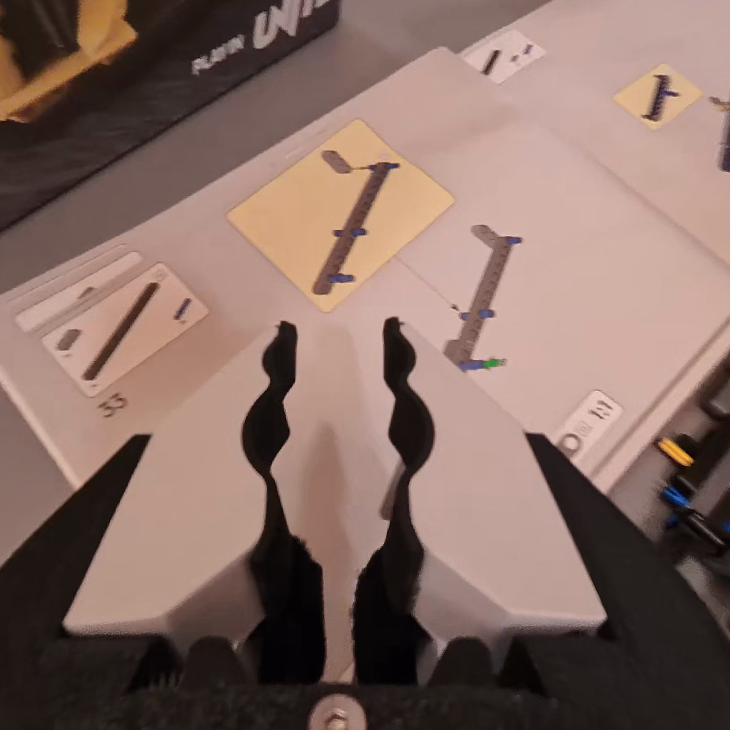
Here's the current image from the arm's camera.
From the lens, the surface at (204, 150) is about 232 millimeters away.
From the lens, the surface at (251, 661) is about 151 millimeters away.
Subtracting the depth of the surface at (220, 213) from that of the surface at (710, 246) gives 34 millimeters.
The distance from the surface at (251, 661) to the surface at (710, 246) is 274 millimeters.
The distance between the camera and the surface at (458, 419) comes out to 100 millimeters.
The depth at the surface at (441, 442) is 94 millimeters.
Measured from the camera, the surface at (482, 420) is 100 millimeters away.
The distance from the surface at (441, 442) to the surface at (458, 419) is 9 millimeters.
